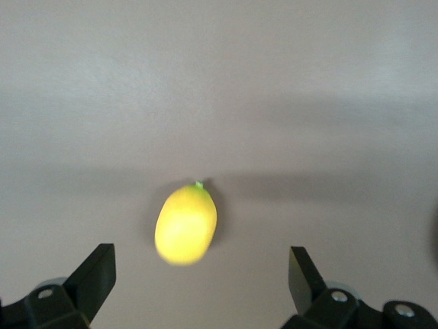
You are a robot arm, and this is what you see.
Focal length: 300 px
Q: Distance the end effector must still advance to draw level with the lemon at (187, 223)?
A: 5.3 in forward.
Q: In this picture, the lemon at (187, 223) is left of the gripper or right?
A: Pretty sure it's left.
